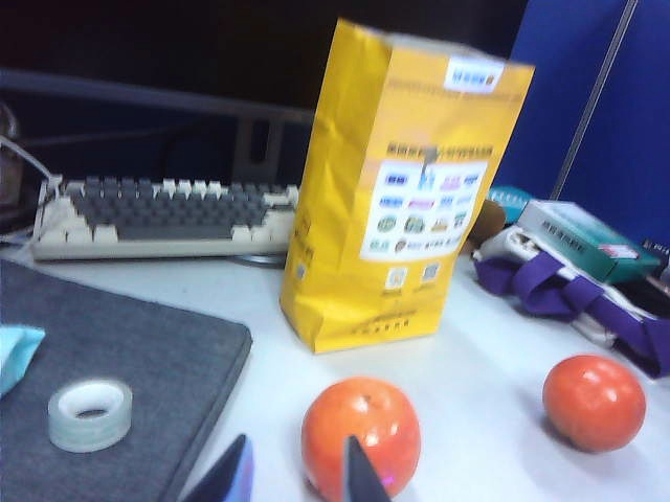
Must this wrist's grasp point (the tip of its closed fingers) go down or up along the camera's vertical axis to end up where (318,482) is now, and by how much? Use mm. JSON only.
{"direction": "down", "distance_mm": 101}

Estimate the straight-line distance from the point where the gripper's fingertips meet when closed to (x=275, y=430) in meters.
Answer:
0.278

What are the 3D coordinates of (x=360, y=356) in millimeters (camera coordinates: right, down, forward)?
(16, 100, 455)

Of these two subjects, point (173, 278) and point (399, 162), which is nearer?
point (399, 162)

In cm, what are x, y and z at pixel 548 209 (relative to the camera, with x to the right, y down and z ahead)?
(28.0, -5.9, 65.5)

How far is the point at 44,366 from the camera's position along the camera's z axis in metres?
0.332

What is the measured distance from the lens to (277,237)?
57.7 cm

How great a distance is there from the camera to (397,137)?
0.349m

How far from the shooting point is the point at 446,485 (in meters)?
0.340

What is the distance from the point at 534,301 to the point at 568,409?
22.8cm

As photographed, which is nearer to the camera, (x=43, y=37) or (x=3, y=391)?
(x=3, y=391)

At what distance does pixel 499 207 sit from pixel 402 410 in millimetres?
483

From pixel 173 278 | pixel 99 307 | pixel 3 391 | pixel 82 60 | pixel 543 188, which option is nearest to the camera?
pixel 3 391

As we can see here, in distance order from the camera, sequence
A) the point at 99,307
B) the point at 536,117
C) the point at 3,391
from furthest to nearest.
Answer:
the point at 536,117 > the point at 99,307 > the point at 3,391

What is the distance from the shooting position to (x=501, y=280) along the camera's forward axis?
0.631 m

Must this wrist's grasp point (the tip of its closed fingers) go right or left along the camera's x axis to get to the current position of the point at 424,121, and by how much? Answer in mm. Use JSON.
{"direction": "right", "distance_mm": 69}

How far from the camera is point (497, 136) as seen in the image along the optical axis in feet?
1.321

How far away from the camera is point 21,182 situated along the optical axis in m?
0.518

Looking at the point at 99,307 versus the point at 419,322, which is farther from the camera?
the point at 419,322

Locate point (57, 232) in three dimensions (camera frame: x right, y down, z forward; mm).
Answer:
(-291, -20, 484)

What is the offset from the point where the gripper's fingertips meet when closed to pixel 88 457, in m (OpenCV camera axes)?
(-0.139, 0.081, 0.181)

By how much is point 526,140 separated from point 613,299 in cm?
45.1

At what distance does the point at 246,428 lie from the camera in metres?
0.350

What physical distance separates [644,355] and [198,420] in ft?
1.587

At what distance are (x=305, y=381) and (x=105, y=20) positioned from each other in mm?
376

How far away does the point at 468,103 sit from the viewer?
35.9cm

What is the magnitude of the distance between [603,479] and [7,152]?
24.49 inches
